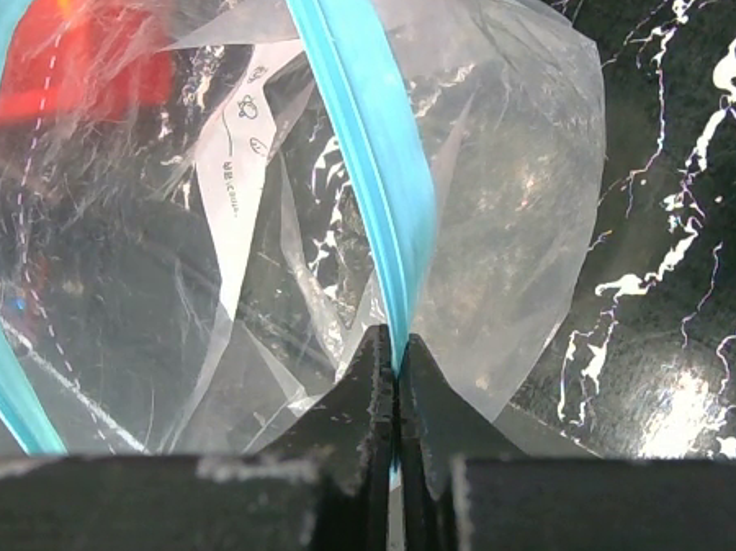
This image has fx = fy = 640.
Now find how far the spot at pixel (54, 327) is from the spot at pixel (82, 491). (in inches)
The direct distance between the spot at pixel (82, 491) and the spot at pixel (54, 327) works out to 6.6in.

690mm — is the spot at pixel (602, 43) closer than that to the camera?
Yes

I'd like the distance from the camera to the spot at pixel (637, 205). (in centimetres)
Measured from the camera, the spot at pixel (637, 205) is 27.9cm away.

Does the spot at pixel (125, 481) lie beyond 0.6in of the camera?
Yes

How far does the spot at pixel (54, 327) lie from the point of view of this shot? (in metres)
The spot at pixel (54, 327) has a depth from the camera of 0.186m.

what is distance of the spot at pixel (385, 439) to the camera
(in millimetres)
The z-distance from the camera to the spot at pixel (385, 439) is 86mm.

